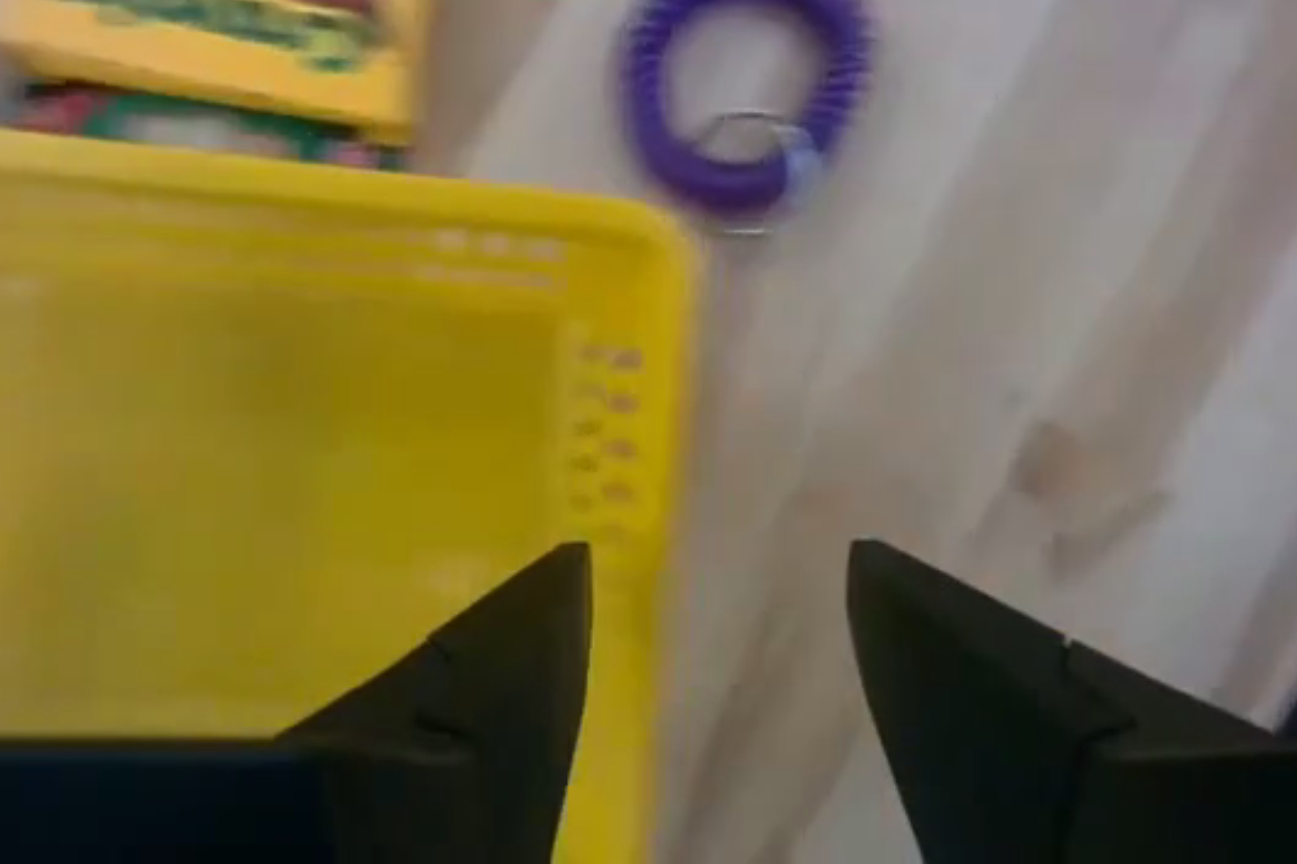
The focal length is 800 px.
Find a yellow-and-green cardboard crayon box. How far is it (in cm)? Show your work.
Pixel: (289, 47)
Edges: (20, 63), (422, 63)
Size in pixels = 422 - 20 = 402 px
Actual size ~ 6.9 cm
Depth = focal length * actual size / size in pixels = 800 * 6.9 / 402 = 13.7 cm
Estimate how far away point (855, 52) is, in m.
0.159
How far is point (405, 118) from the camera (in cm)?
14.9
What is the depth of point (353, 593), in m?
0.162
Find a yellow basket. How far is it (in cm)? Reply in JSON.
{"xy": [267, 387], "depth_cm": 15.5}
